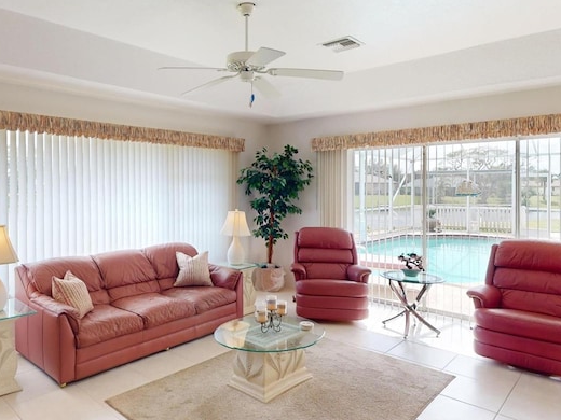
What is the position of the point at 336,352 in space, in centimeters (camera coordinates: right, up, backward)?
(53, -138, -387)

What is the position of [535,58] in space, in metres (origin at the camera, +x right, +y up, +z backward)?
(2.39, 1.42, -3.88)

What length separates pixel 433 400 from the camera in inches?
119

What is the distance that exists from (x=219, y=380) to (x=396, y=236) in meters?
3.30

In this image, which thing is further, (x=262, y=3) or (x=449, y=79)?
(x=449, y=79)

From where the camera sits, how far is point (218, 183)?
238 inches

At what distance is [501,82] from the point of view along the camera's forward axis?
4.21m

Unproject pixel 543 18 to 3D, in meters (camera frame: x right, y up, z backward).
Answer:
(2.06, 1.50, -3.26)

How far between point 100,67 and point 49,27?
1.99 ft

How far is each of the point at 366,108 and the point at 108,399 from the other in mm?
4427

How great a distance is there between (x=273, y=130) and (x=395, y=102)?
2.33 m

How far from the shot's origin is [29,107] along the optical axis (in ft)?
13.2

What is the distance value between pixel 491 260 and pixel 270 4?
3325mm

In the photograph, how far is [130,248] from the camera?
494 cm

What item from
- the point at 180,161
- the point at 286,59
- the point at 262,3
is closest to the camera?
the point at 262,3

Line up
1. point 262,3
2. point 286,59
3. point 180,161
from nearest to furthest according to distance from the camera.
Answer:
point 262,3 < point 286,59 < point 180,161

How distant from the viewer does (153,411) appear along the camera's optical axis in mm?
2773

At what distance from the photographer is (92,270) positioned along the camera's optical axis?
4054 millimetres

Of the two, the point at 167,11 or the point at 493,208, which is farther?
the point at 493,208

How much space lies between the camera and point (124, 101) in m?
4.79

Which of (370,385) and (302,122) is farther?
(302,122)

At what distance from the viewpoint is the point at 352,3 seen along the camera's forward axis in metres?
2.94

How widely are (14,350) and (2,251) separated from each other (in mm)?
786
